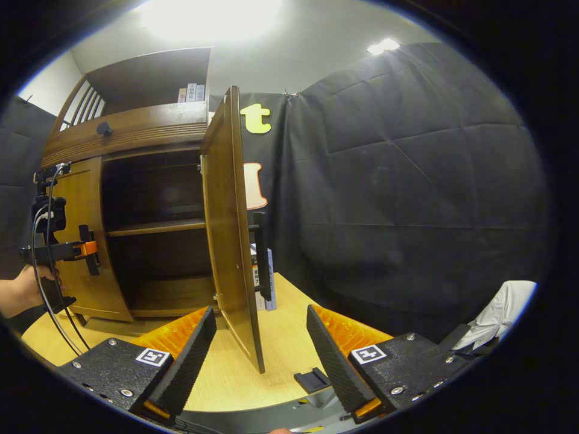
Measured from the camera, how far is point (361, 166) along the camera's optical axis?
80.4cm

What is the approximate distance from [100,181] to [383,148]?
980mm

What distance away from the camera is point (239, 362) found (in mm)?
321

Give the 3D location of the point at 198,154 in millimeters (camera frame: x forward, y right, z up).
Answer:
(464, -243, 198)

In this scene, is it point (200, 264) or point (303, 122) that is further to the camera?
point (303, 122)

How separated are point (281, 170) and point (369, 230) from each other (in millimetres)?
732

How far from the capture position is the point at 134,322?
39.2cm

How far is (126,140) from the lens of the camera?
0.320 m

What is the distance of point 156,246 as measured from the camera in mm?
680

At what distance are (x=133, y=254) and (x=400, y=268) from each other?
1.129 meters

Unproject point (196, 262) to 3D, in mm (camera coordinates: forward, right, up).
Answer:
(761, -403, -230)

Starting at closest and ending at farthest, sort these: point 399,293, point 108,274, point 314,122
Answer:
point 108,274 < point 399,293 < point 314,122

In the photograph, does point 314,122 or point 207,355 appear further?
point 314,122

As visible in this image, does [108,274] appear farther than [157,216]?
No

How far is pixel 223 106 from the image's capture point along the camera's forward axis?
0.208 meters

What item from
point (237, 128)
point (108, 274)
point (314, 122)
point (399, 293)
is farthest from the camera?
point (314, 122)

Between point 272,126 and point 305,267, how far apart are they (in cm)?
107.5

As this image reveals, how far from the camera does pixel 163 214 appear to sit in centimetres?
66.9

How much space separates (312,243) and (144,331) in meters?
0.884

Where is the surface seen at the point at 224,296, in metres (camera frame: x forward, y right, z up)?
(0.351, -0.129, -0.188)

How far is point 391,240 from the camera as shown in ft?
2.308

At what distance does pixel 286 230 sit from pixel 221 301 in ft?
2.638

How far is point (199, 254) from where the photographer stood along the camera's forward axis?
30.13 inches
